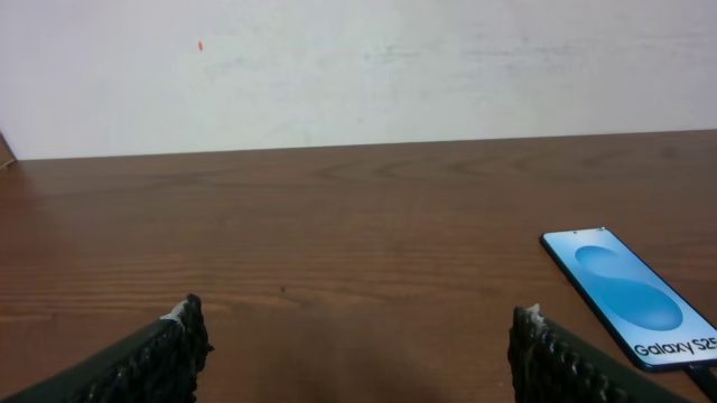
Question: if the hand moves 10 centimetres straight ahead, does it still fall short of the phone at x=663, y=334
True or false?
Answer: true

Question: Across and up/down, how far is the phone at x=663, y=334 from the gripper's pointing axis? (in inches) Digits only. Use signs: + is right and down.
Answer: [+9.0, +5.4]

